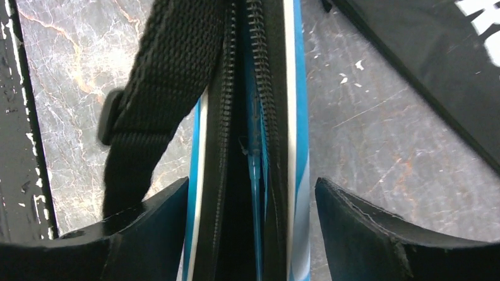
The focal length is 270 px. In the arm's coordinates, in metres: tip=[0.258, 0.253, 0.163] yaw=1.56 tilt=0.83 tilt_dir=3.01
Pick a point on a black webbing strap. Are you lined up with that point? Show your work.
Black webbing strap: pixel (174, 17)
Going straight down, the gripper lands at: (235, 158)
Gap right in the picture: about -0.033 m
Gap up in the picture: about 0.064 m
Picture right, in the arm's axes = (cos(yaw), sin(yaw)) = (cos(1.56), sin(1.56)) = (0.011, 1.000)
Picture up, in the arm's axes = (-sin(yaw), cos(yaw)) = (-1.000, 0.011)
Move = gap right * picture right + gap up * picture up = -0.033 * (0.011, 1.000) + 0.064 * (-1.000, 0.011) = (-0.064, -0.032) m
New position = tip + move = (0.258, 0.253) + (-0.064, -0.032) = (0.194, 0.221) m
Distance to move = sqrt((-0.064)^2 + (-0.032)^2) = 0.072 m
Lined up (within 0.02 m)? 0.072 >= 0.02, so no
